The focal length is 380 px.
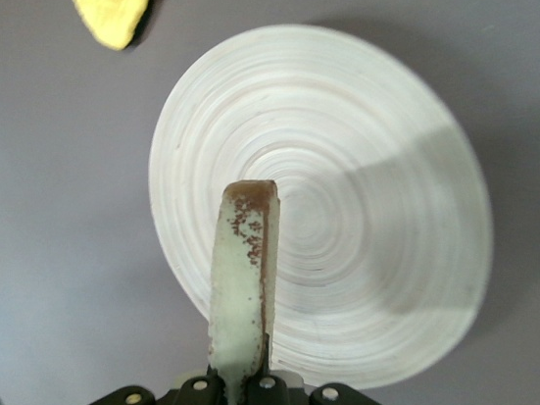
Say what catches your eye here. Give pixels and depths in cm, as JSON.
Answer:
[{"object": "plate", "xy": [383, 234], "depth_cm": 27.8}, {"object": "toast", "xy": [243, 274], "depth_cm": 12.1}]

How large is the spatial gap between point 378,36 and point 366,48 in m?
0.04

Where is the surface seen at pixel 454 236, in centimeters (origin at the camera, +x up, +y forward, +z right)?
(-2.2, 24.3, 11.9)

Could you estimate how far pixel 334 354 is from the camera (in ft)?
1.10

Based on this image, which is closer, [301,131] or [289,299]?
[301,131]

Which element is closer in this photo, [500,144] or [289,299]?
[500,144]

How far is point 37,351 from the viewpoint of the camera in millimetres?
844

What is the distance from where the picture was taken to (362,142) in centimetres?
26.7

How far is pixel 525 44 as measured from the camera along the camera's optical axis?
0.745ft

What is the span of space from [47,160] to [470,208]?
0.56 meters

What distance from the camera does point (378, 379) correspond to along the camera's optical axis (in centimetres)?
30.8

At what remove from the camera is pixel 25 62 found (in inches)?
20.17

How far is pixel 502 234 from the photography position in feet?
0.86

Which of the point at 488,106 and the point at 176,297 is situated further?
the point at 176,297

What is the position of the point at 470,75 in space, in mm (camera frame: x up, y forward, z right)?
(82, 246, 130)

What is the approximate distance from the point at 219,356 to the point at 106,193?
0.44 metres

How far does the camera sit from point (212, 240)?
384mm

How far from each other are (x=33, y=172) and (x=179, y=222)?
35.4cm
